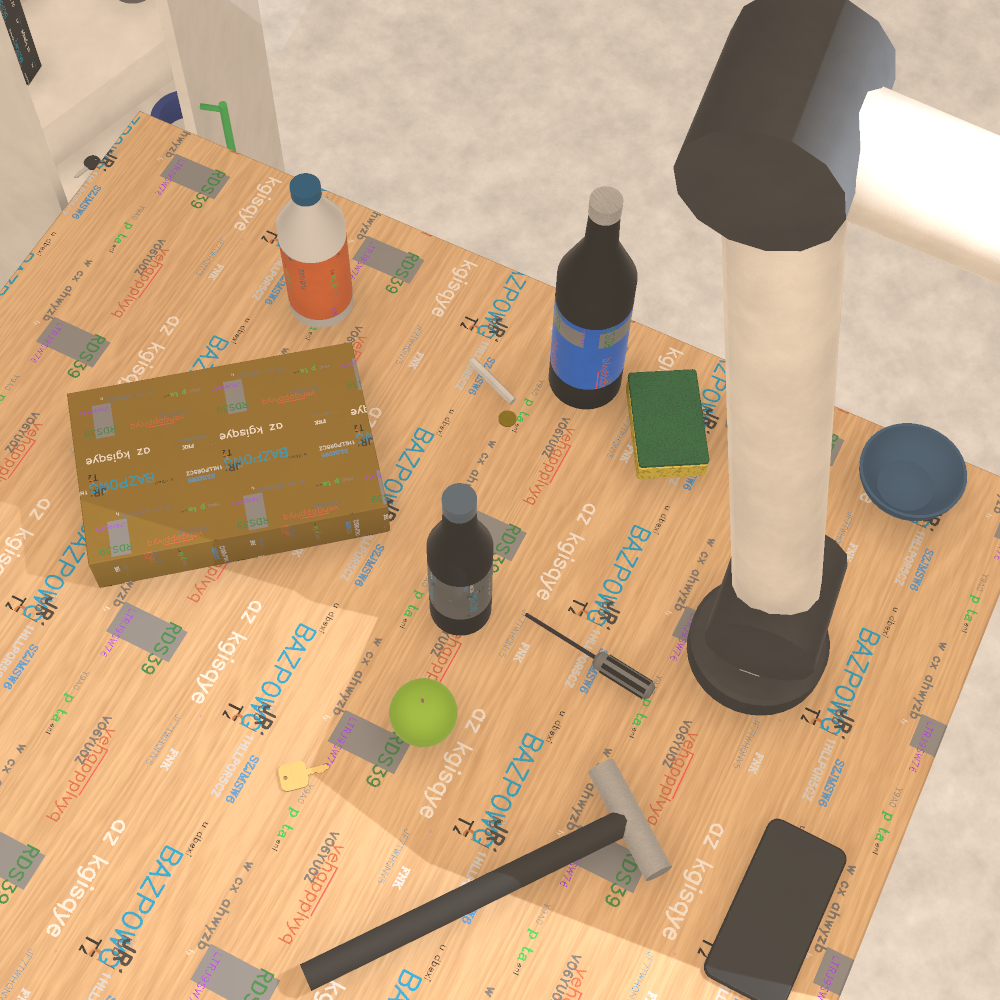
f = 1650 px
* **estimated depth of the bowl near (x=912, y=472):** 1.67 m.
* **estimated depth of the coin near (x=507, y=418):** 1.69 m.
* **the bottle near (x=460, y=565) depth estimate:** 1.46 m.
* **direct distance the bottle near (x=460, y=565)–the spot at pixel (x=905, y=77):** 1.97 m.
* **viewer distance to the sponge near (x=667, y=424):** 1.66 m.
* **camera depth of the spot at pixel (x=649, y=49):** 3.07 m.
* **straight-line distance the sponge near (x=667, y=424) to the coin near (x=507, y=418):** 0.16 m.
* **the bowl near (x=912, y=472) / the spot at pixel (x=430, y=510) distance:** 0.49 m.
